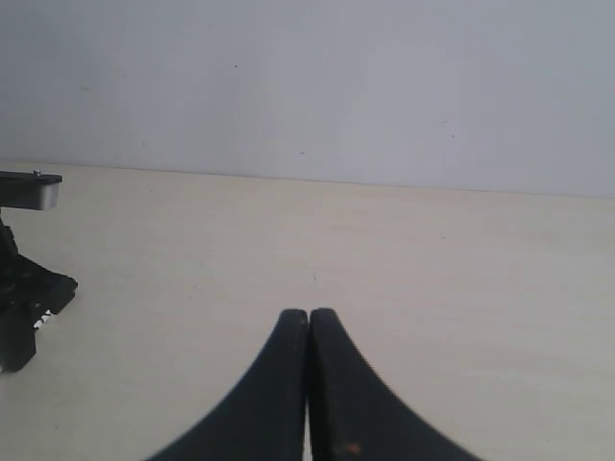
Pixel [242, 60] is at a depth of sixty-two centimetres.
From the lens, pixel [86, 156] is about seventy-two centimetres away.
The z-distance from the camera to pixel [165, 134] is sixty-eight centimetres.
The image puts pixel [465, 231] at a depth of fifty-five centimetres.
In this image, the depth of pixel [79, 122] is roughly seventy centimetres.
